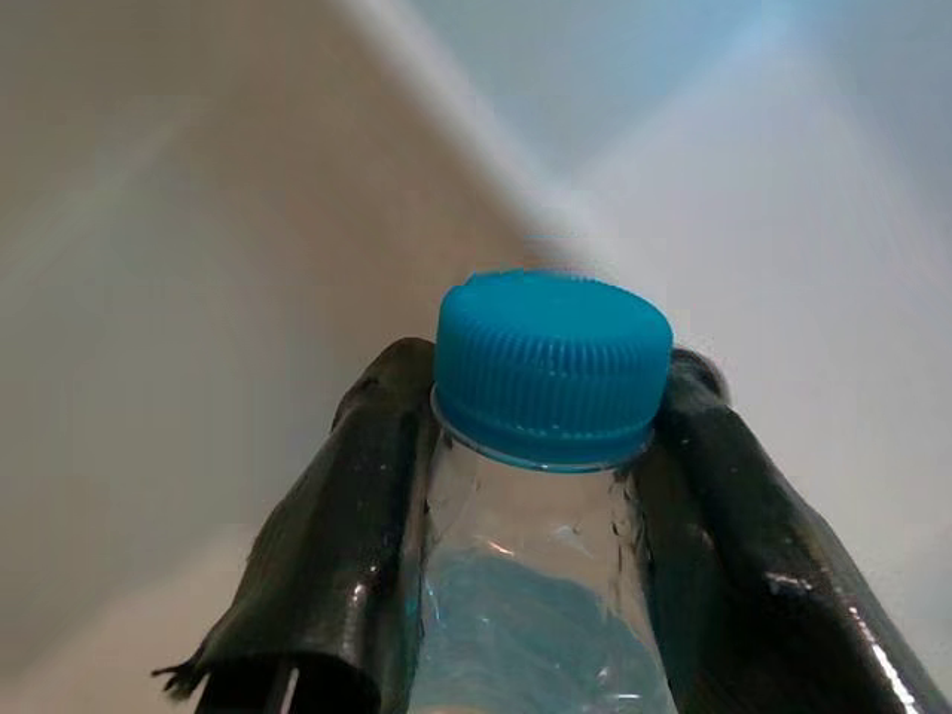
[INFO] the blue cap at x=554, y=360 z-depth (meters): 0.06
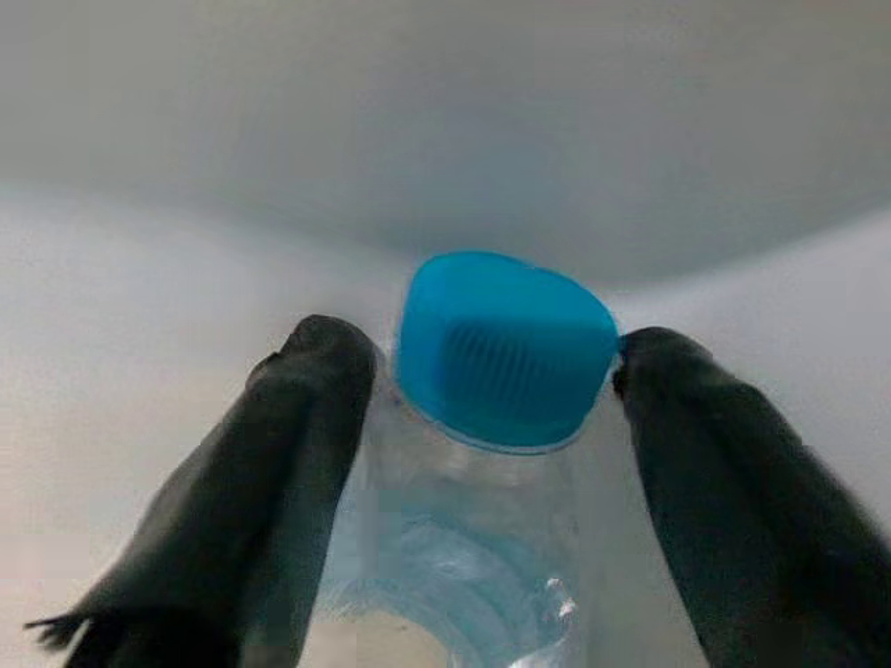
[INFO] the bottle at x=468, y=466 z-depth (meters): 0.10
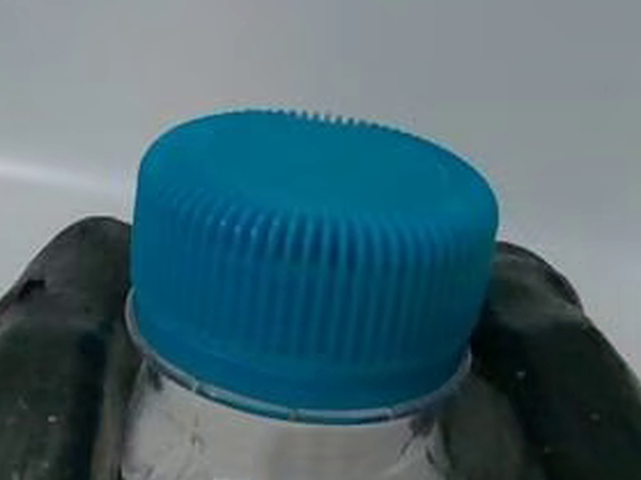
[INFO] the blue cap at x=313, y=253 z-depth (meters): 0.06
